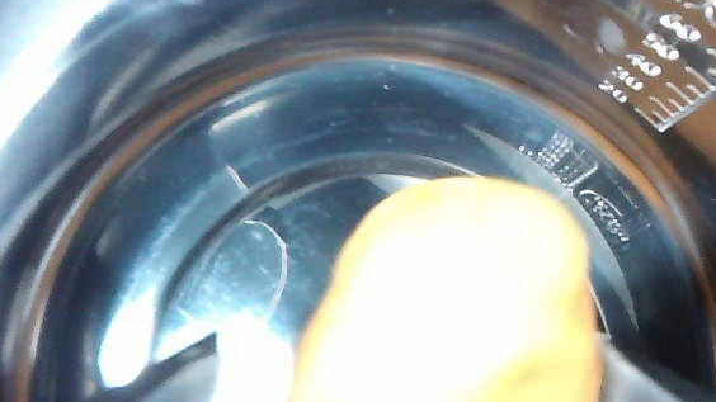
Question: Find: distance between gripper tips and the potato near (x=447, y=358).
A) 6.7 centimetres
B) 3.7 centimetres
Answer: B

